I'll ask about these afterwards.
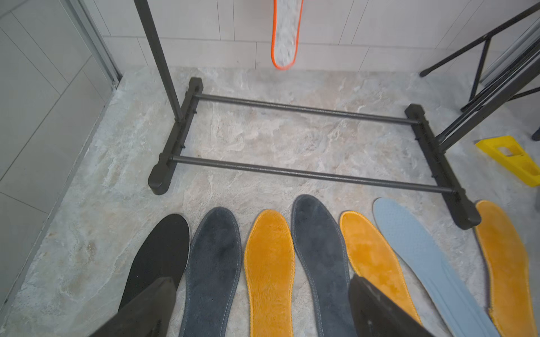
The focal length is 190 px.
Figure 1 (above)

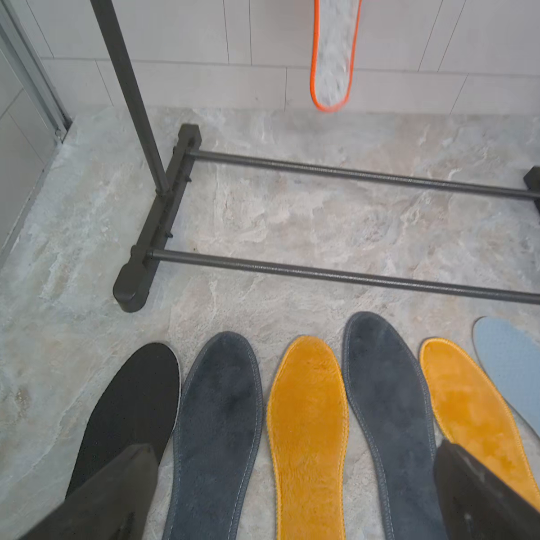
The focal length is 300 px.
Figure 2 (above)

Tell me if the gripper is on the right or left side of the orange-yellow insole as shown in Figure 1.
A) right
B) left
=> B)
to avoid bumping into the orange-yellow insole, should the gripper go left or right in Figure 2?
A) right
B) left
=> B)
